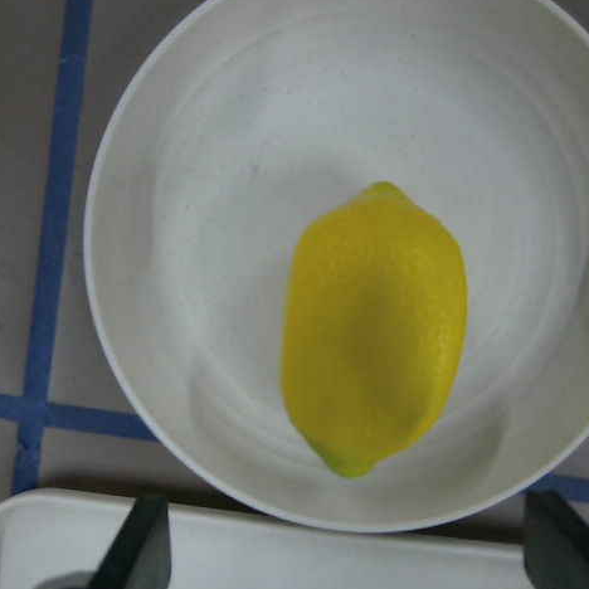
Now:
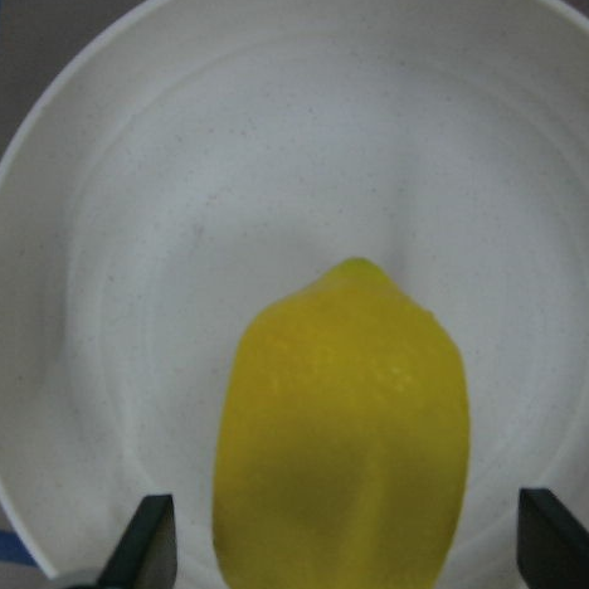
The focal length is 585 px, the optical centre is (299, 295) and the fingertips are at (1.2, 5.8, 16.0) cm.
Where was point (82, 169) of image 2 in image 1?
[167, 119]
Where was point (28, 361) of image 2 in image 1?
[127, 269]
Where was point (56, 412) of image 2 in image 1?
[147, 309]
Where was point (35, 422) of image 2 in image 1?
[133, 316]
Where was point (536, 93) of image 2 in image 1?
[515, 58]
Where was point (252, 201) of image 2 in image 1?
[296, 145]
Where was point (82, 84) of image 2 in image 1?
[173, 53]
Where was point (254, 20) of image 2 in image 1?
[301, 4]
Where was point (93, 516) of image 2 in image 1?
[177, 390]
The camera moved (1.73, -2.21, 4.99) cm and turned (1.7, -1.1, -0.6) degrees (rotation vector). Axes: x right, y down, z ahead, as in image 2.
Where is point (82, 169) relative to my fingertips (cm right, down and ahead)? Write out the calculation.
Same point in image 1: (167, 119)
Lens distortion: small
Without the rotation = (167, 119) rotated by (-1.7, 1.1, 0.6) degrees = (182, 137)
Shift in x = 182 - 82 = 100 px
Pixels from centre = 182 - 299 = -117 px
Depth = (focal length * move right - pixels from centre * move ahead) / shift = (585 * 1.73 - (-117) * 4.99) / 100 = (1012.05 - (-583.83)) / 100 = 1595.88 / 100 = 16.0 cm
Right of the camera = (x - centre x) * depth / focal length = (82 - 299) * 16.0 / 585 = -5.9 cm
Down from the camera = (y - centre y) * depth / focal length = (169 - 295) * 16.0 / 585 = -3.4 cm
Offset = (right, down, depth) - fingertips = (-5.9, -3.4, 16.0) - (1.2, 5.8, 16.0) = (-7.1, -9.2, 0.0) cm
Between the fingers? no
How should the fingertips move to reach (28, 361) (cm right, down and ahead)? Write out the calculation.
Same point in image 1: (127, 269)
Lens distortion: small
Without the rotation = (127, 269) rotated by (-1.7, 1.1, 0.6) degrees = (139, 285)
Shift in x = 139 - 28 = 111 px
Pixels from centre = 139 - 299 = -160 px
Depth = (focal length * move right - pixels from centre * move ahead) / shift = (585 * 1.73 - (-160) * 4.99) / 111 = (1012.05 - (-798.4)) / 111 = 1810.45 / 111 = 16.3 cm
Right of the camera = (x - centre x) * depth / focal length = (28 - 299) * 16.3 / 585 = -7.6 cm
Down from the camera = (y - centre y) * depth / focal length = (361 - 295) * 16.3 / 585 = 1.8 cm
Offset = (right, down, depth) - fingertips = (-7.6, 1.8, 16.3) - (1.2, 5.8, 16.0) = (-8.8, -4.0, 0.3) cm
Between the fingers? no
